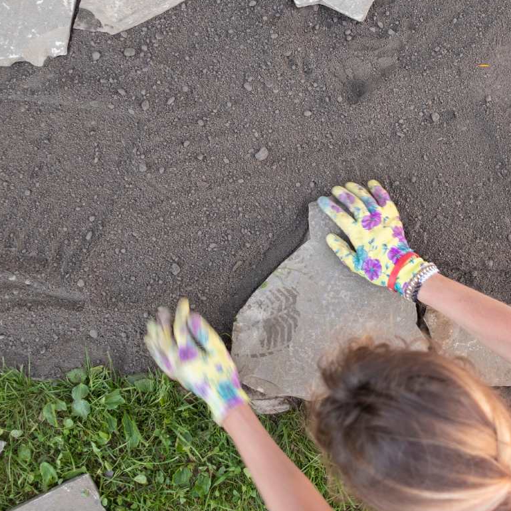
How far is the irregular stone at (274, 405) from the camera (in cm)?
217.6
